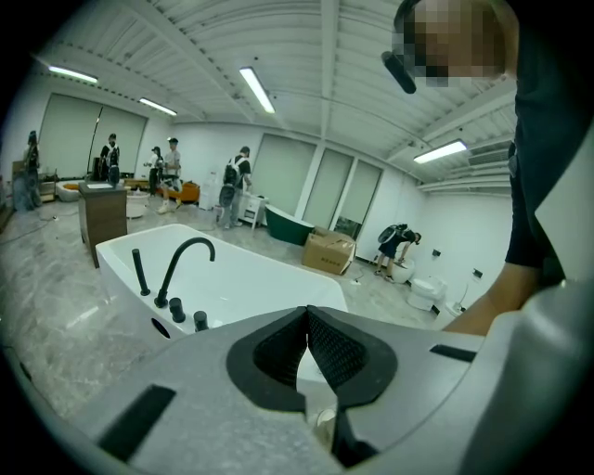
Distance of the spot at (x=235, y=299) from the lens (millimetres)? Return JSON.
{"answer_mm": 1000}
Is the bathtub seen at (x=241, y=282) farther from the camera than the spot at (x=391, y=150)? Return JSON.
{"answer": false}
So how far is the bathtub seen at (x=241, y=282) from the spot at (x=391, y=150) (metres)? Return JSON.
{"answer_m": 3.81}
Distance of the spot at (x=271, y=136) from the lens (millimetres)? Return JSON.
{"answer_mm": 3226}
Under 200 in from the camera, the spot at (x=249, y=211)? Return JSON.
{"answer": true}
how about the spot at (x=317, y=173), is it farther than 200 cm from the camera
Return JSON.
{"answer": true}
